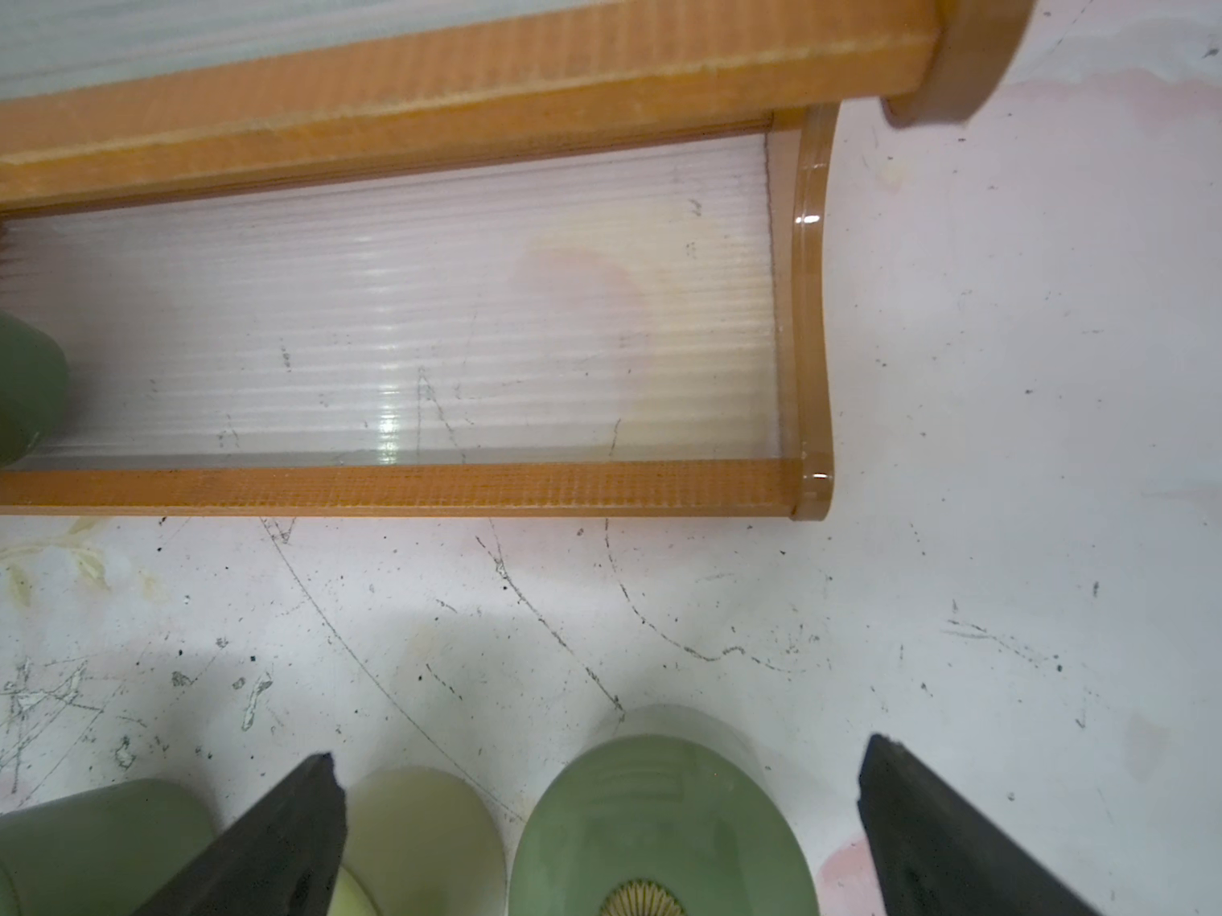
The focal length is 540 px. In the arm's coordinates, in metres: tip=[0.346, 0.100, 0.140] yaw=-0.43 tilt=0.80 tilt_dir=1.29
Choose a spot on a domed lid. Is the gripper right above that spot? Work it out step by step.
Domed lid: at (650, 812)
Spot straight below the gripper: (647, 717)
Gap right in the picture ≈ 0.005 m
Gap up in the picture ≈ -0.015 m
Picture right, in the arm's axes = (cos(yaw), sin(yaw)) = (cos(-0.43), sin(-0.43)) = (0.909, -0.417)
Picture up, in the arm's axes = (-sin(yaw), cos(yaw)) = (0.417, 0.909)
Move = gap right × picture right + gap up × picture up = 0.005 × (0.909, -0.417) + (-0.015) × (0.417, 0.909) = (-0.002, -0.016) m
Target = tip + move = (0.346, 0.100) + (-0.002, -0.016) = (0.344, 0.084) m
Distance to move = √((-0.002)² + (-0.016)²) = 0.016 m
Lined up (within 0.02 m)? 0.016 < 0.02, so yes
